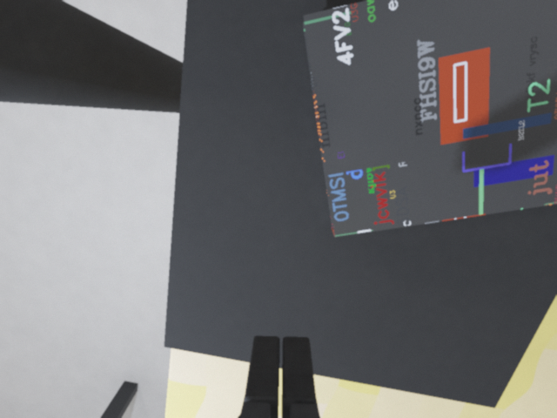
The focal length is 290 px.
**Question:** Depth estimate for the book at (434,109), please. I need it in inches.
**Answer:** Maybe 5.9 inches.

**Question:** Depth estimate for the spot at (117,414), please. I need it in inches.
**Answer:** Maybe 49.1 inches.

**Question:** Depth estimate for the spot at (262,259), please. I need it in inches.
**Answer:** Maybe 7.6 inches.

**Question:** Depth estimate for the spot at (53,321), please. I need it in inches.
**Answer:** Maybe 52.0 inches.

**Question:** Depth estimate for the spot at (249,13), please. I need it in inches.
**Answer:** Maybe 6.0 inches.

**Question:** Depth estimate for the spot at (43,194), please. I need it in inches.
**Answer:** Maybe 44.8 inches.

